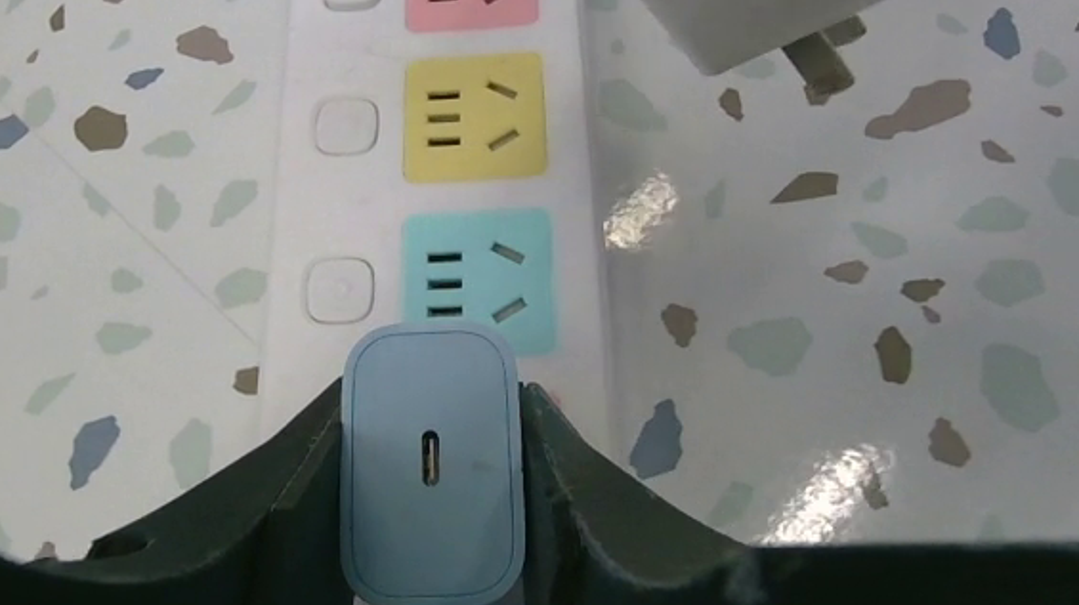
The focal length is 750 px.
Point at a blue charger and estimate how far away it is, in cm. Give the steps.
Location: (434, 500)
Edges: (341, 468), (521, 463)
Size in the image = √((521 - 341)² + (468 - 463)²) = 180 px
Actual size ≈ 2.8 cm
Depth = focal length · actual size / size in the image = 750 · 2.8 / 180 = 11.7 cm
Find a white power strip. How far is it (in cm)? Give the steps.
Location: (344, 199)
Edges: (282, 122), (589, 137)
Size in the image = √((589 - 282)² + (137 - 122)²) = 307 px
Actual size ≈ 7.5 cm
Depth = focal length · actual size / size in the image = 750 · 7.5 / 307 = 18.3 cm
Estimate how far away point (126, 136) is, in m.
0.224
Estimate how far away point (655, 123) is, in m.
0.206
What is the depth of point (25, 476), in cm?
19.4
